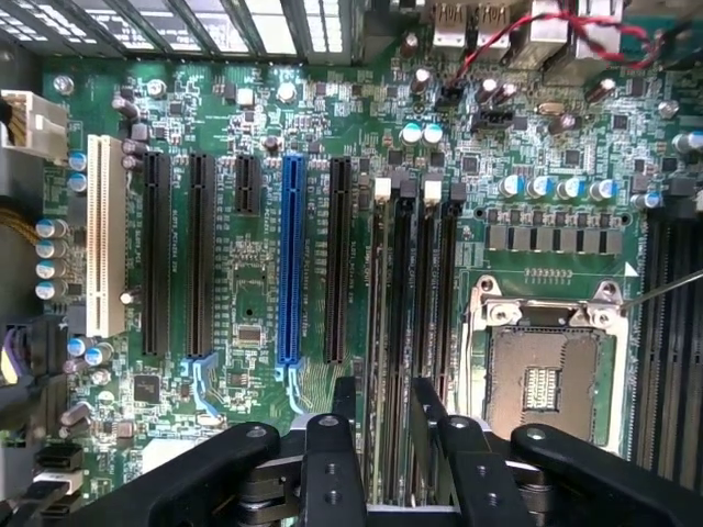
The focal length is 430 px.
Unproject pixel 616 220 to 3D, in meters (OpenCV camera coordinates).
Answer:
(0.120, -0.022, 0.194)

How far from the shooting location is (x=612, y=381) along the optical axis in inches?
7.80

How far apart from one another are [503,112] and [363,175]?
65mm

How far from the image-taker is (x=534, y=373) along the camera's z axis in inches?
7.76

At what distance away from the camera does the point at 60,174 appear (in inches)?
7.64

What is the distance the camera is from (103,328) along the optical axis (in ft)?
0.60

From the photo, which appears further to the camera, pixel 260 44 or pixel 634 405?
pixel 634 405

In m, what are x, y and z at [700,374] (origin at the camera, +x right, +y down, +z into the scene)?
(0.161, 0.049, 0.197)

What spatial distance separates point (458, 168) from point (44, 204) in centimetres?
18.9

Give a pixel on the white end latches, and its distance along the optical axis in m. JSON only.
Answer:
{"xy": [381, 187], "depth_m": 0.177}

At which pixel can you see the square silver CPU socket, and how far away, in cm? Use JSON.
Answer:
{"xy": [547, 369], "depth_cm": 19.7}

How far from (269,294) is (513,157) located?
4.98 inches

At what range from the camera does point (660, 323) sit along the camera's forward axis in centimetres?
19.5

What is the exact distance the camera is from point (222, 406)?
0.20 metres

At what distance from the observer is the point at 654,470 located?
199 mm

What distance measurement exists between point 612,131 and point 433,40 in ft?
0.30

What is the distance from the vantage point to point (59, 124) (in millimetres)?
187
